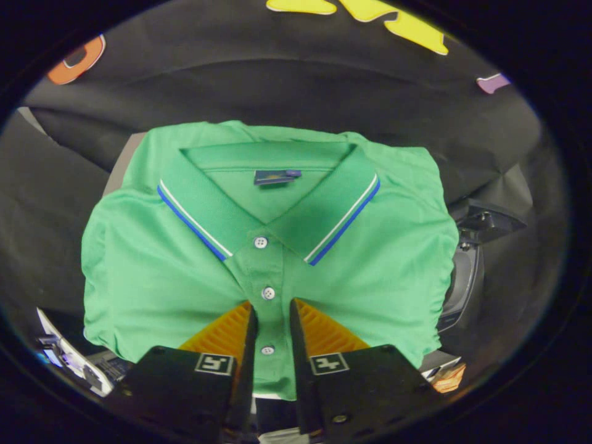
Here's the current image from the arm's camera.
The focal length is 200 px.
Any idea how far the folded green knit polo shirt at <272, 246> is from the point at <164, 245>, in m?

roughly 0.080 m

How far does the point at <287, 187> sit from the point at <374, 216>, in m?

roughly 0.077 m

distance from camera to the point at <304, 132>, in m?

roughly 0.163 m

What is the distance between the camera and the point at <303, 95>, in m?

roughly 0.401 m

Which is more close to camera, the folded green knit polo shirt at <272, 246> or the point at <374, 216>?

the folded green knit polo shirt at <272, 246>

